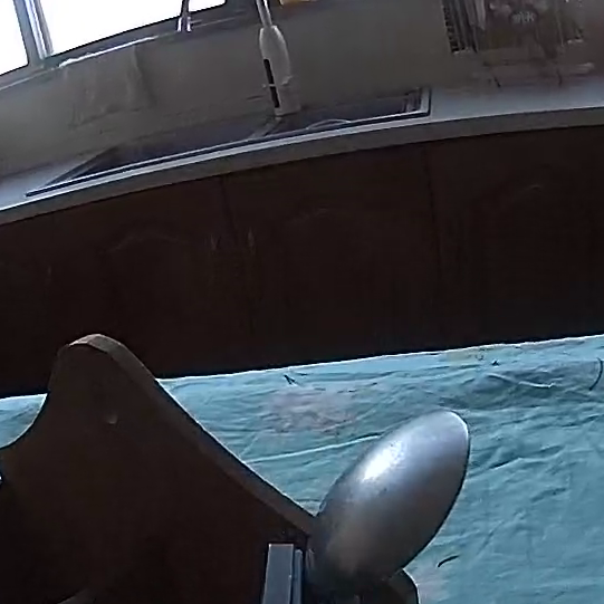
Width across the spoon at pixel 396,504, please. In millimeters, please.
Approx. 17 mm
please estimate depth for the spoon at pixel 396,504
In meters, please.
Approx. 0.10 m
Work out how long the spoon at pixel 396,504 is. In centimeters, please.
Approx. 4 cm
